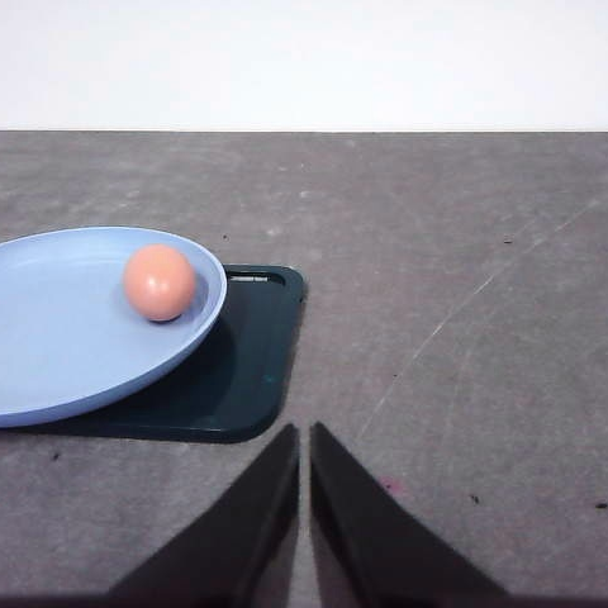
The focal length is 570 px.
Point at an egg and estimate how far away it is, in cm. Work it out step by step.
Pixel: (157, 275)
Opposite edges: (158, 245), (158, 321)
Span in the image = 321 - 245 = 76 px
Real span ~ 4.8 cm
Depth = focal length * real span / span in the image = 570 * 4.8 / 76 = 36.0 cm
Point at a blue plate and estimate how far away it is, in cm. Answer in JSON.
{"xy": [19, 335], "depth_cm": 35.1}
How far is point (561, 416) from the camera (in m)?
0.29
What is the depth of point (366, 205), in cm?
52.0
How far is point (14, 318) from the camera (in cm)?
36.4
